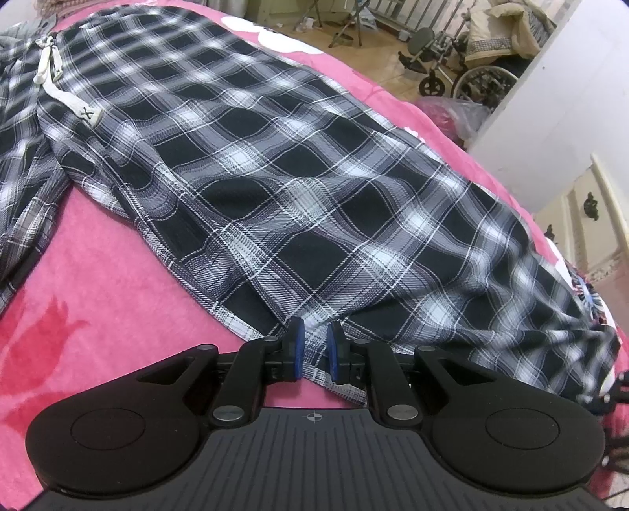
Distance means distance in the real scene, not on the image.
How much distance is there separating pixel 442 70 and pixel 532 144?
833 millimetres

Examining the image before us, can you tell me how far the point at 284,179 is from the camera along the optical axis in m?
0.187

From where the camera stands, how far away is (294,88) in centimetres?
24.8

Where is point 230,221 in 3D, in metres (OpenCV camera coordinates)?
(-0.050, -0.021, 0.165)

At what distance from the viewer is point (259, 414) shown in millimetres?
63

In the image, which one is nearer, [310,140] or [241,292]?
[241,292]

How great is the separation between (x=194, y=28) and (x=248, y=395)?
41.1 cm

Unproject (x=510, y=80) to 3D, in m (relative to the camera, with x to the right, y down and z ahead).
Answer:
(0.913, -0.834, 0.962)

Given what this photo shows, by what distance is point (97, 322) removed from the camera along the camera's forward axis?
12.2 centimetres

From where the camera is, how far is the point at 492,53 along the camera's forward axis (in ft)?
2.996

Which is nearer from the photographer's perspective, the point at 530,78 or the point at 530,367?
the point at 530,367

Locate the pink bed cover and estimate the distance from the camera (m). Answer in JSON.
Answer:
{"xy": [98, 283], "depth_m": 0.131}

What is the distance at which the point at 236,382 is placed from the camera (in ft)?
0.240

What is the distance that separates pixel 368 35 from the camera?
75.12 inches

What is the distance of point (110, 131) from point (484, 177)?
14.48 inches

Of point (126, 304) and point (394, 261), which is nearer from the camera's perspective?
point (126, 304)

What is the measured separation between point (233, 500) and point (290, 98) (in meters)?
0.275

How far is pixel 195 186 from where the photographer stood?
0.167 meters
